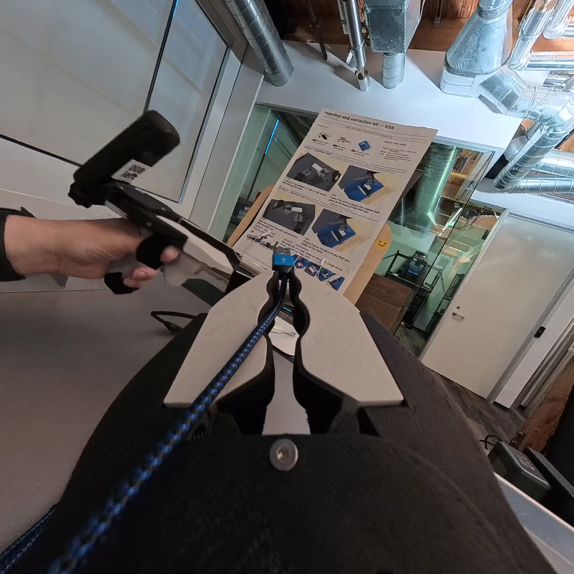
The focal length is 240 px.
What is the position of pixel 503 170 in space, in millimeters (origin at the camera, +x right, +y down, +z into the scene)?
(2336, -1254, 2593)

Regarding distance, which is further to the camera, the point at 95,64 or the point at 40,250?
the point at 95,64

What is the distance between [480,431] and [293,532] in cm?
318.9

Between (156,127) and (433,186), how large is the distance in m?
5.249

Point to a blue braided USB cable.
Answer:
(209, 393)

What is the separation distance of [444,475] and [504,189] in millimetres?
3848

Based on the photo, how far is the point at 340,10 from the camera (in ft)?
7.048

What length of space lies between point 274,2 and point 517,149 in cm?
319.9

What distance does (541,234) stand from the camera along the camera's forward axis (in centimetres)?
307.3

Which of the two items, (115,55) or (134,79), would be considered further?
(134,79)

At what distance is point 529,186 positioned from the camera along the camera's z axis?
8.790ft

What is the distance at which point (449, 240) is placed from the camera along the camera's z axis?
152.20 inches

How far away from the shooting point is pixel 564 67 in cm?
173.8

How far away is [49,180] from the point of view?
2164mm

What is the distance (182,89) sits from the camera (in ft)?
9.212

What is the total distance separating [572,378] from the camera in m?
1.993

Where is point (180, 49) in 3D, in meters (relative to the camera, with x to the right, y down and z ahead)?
(-1.162, -2.586, 2.625)

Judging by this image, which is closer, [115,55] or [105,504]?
[105,504]
